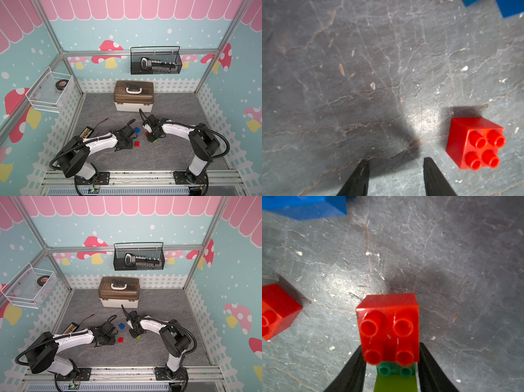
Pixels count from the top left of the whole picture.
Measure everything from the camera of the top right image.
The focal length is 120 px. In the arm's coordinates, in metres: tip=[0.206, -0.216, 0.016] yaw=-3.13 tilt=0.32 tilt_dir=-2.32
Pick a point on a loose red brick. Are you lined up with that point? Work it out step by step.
Loose red brick: pixel (474, 143)
Going straight down, the gripper lands at: (393, 160)
Error right in the image ≈ 0.052 m
Error up in the image ≈ 0.021 m
Image right, in the arm's axes = (cos(yaw), sin(yaw)) = (cos(-3.13), sin(-3.13)) = (-1.000, -0.012)
Image up, in the arm's axes = (-sin(yaw), cos(yaw)) = (0.012, -1.000)
Move = error right × image right + error up × image up = 0.052 × (-1.000, -0.012) + 0.021 × (0.012, -1.000) = (-0.052, -0.022) m
New position = tip + move = (0.206, -0.216) + (-0.052, -0.022) = (0.154, -0.238) m
Length of the move = √((-0.052)² + (-0.022)²) = 0.056 m
Lined up (within 0.02 m)? 0.056 ≥ 0.02, so no
